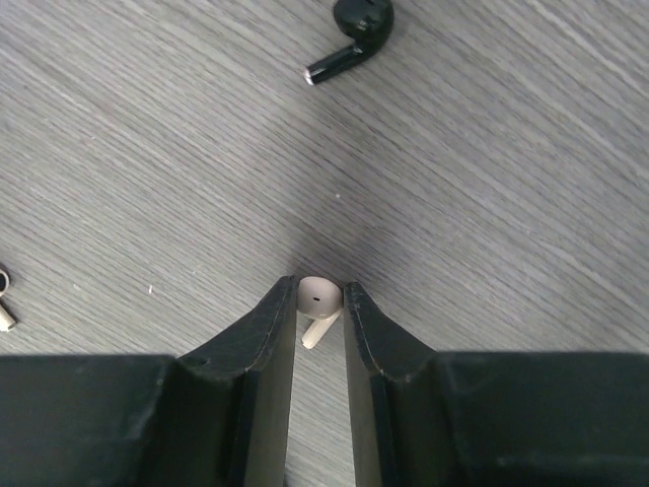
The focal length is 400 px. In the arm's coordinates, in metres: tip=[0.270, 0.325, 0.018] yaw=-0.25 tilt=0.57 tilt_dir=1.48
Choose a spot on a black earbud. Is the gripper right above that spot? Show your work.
Black earbud: at (366, 20)
Going straight down, the gripper lands at: (318, 290)
Gap right in the image ≈ 0.015 m
Gap up in the image ≈ 0.088 m
Image right, in the arm's axes = (cos(yaw), sin(yaw)) = (cos(-0.25), sin(-0.25)) = (0.969, -0.247)
Image up, in the arm's axes = (-sin(yaw), cos(yaw)) = (0.247, 0.969)
Move = gap right × image right + gap up × image up = 0.015 × (0.969, -0.247) + 0.088 × (0.247, 0.969) = (0.036, 0.082) m
Goal = tip + move = (0.270, 0.325) + (0.036, 0.082) = (0.306, 0.407) m
Length of the move = √(0.036² + 0.082²) = 0.090 m
Lined up (within 0.02 m)? 0.090 ≥ 0.02, so no
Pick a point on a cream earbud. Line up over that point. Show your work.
Cream earbud: at (318, 294)
Going straight down, the gripper lands at: (318, 290)
Gap right in the image ≈ 0.000 m
Gap up in the image ≈ -0.001 m
Image right, in the arm's axes = (cos(yaw), sin(yaw)) = (cos(-0.25), sin(-0.25)) = (0.969, -0.247)
Image up, in the arm's axes = (-sin(yaw), cos(yaw)) = (0.247, 0.969)
Move = gap right × image right + gap up × image up = 0.000 × (0.969, -0.247) + (-0.001) × (0.247, 0.969) = (0.000, -0.001) m
Goal = tip + move = (0.270, 0.325) + (0.000, -0.001) = (0.270, 0.324) m
Length of the move = √(0.000² + (-0.001)²) = 0.001 m
Lined up already (within 0.02 m)? 0.001 < 0.02, so yes
